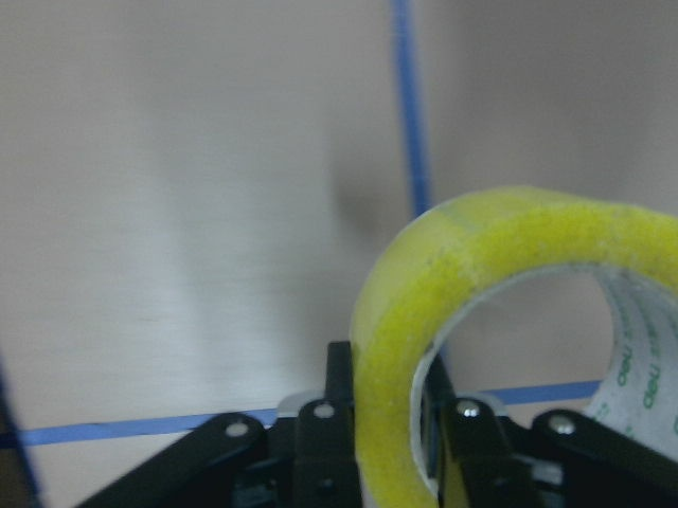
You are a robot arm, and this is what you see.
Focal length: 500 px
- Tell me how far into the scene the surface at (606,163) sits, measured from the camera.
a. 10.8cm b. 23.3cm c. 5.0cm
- b.
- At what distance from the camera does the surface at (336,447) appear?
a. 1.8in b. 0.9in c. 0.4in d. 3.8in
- d.
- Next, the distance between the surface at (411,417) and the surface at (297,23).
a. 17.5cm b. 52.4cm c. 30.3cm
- a.
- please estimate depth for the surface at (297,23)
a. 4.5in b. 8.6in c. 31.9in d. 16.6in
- b.
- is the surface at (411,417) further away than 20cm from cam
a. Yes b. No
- b.
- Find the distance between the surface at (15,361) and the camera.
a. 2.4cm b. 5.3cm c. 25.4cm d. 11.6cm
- c.
